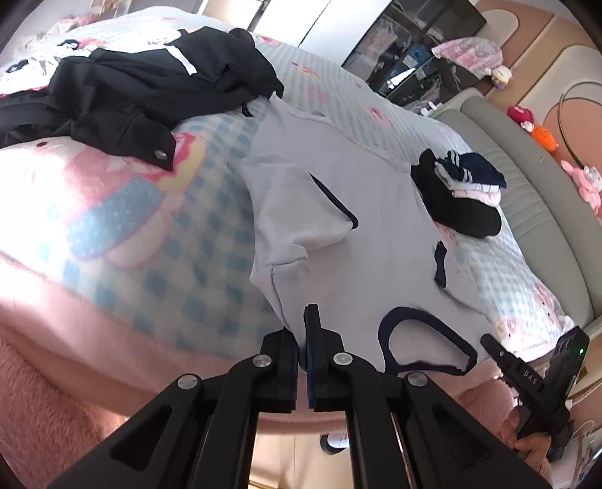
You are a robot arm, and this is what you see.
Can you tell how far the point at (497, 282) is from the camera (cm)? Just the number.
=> 42.7
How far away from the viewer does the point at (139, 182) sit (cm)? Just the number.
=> 13.7
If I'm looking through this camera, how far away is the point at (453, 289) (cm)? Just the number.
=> 29.3
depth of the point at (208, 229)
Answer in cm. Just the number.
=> 18.1
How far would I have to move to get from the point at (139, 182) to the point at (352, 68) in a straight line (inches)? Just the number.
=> 84.8
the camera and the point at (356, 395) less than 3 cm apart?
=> No
